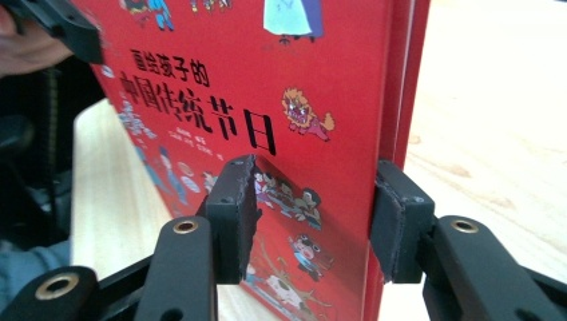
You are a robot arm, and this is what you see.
Query: What is the depth value of the cover near (x=221, y=68)? Answer in a sentence.
Result: Its depth is about 9.5 cm.
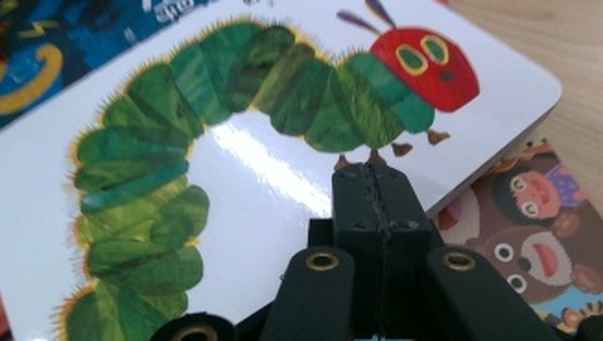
Query: What is the depth value of the white caterpillar board book near (x=248, y=164)? Answer in a sentence.
Result: Its depth is about 13.0 cm.
